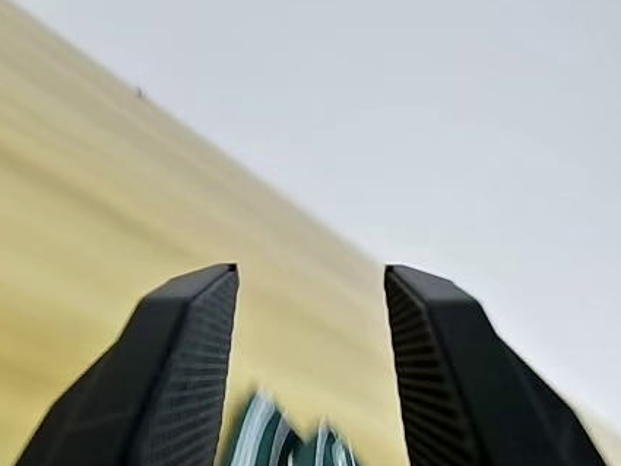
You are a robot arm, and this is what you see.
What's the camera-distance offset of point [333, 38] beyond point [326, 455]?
31.3 centimetres
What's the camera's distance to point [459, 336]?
6.6 centimetres
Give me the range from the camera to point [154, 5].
53.1 centimetres
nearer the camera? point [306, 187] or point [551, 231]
Point [306, 187]
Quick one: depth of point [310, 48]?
60.0 centimetres
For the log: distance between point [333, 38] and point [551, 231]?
52.5 centimetres
